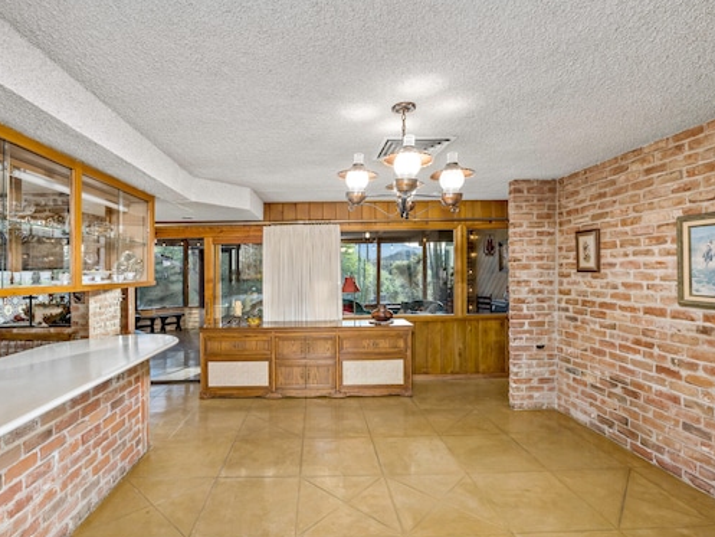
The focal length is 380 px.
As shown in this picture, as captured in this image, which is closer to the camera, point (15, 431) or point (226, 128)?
point (15, 431)

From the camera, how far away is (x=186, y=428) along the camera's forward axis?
352 centimetres

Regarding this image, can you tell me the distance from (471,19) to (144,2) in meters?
1.16

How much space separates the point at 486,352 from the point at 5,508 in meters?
5.19

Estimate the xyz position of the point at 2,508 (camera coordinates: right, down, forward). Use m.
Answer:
(-1.64, 1.11, 1.58)

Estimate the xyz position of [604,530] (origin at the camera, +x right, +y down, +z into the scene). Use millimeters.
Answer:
(1398, 1506, 2374)

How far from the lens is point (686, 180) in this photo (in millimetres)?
2914

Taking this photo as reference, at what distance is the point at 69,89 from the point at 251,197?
8.47 feet

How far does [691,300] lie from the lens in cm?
288

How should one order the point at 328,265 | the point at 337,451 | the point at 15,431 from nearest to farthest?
1. the point at 15,431
2. the point at 337,451
3. the point at 328,265

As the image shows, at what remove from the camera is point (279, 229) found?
5161 millimetres

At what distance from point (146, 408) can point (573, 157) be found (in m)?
4.20

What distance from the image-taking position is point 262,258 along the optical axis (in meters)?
5.22

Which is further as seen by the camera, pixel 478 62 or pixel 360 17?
pixel 478 62

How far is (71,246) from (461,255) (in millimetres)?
4534

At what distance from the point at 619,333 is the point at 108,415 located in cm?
408

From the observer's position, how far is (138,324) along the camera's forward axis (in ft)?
26.3

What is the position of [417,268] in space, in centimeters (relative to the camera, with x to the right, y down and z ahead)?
(84, 0, 572)

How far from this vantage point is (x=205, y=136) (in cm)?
252

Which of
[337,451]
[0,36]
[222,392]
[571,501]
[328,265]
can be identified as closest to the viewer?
[0,36]

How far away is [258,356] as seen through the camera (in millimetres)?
4434

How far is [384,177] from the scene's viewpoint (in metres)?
3.96

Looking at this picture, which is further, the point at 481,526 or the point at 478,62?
the point at 481,526
